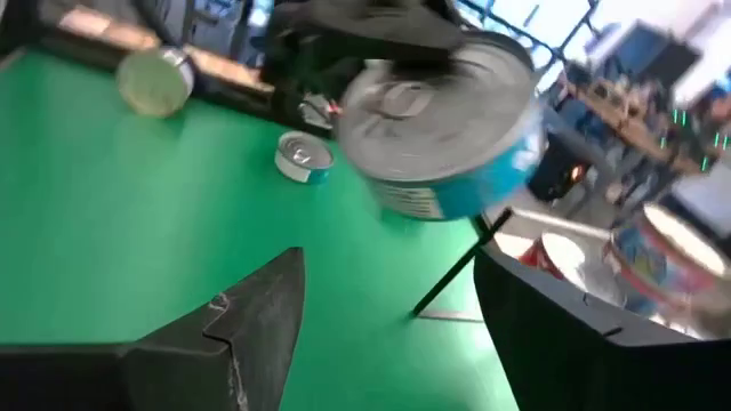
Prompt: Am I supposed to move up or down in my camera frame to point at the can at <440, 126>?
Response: up

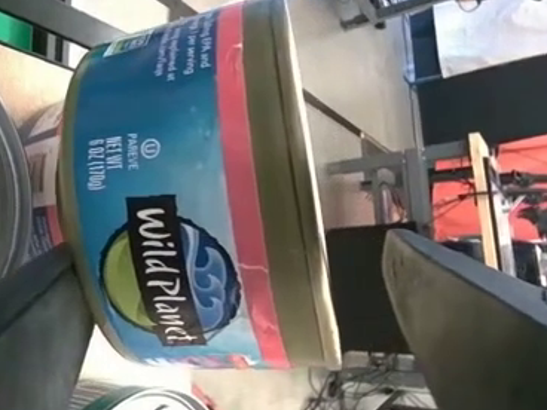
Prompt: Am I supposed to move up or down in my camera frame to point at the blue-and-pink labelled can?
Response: up

